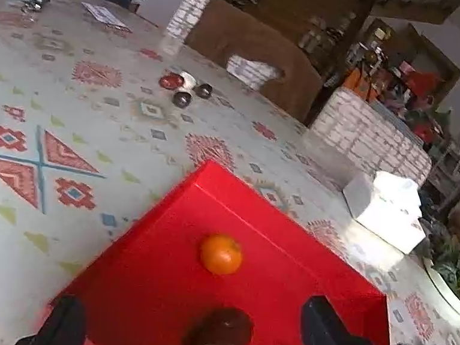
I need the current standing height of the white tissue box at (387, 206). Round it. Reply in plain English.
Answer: The white tissue box at (387, 206) rises 8 centimetres from the tabletop.
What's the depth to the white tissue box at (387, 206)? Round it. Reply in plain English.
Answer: From the viewpoint of this photo, the white tissue box at (387, 206) is 51 centimetres away.
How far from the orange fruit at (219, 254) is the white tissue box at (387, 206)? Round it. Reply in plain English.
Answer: The distance separating the white tissue box at (387, 206) and the orange fruit at (219, 254) is roughly 37 centimetres.
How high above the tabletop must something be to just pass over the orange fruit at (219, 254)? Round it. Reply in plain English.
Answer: Measured up from the tabletop, the highest point of the orange fruit at (219, 254) is at 3 centimetres.
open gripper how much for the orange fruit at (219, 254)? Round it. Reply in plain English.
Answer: The real width of the orange fruit at (219, 254) is roughly 3 centimetres.
